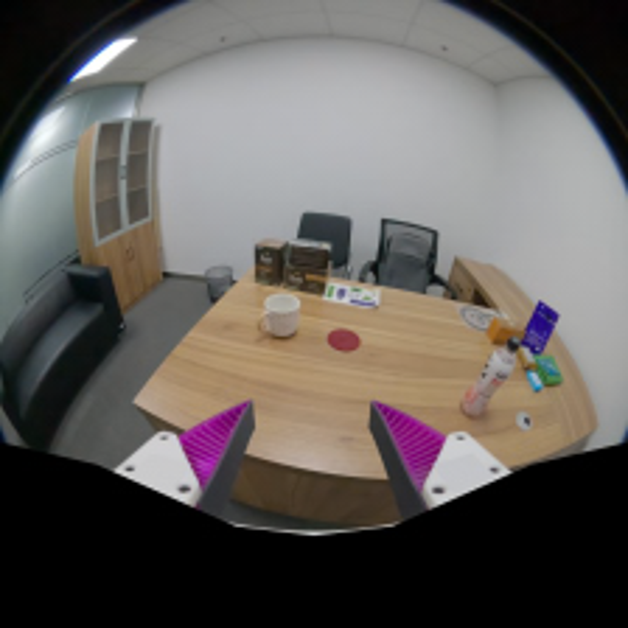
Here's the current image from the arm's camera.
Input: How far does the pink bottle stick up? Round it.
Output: It stands 0.19 m high.
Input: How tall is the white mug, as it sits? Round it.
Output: I'd say 0.09 m.
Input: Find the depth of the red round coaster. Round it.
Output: Roughly 0.65 m.
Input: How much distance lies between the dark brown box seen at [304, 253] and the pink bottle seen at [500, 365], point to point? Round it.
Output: Somewhere around 0.65 m.
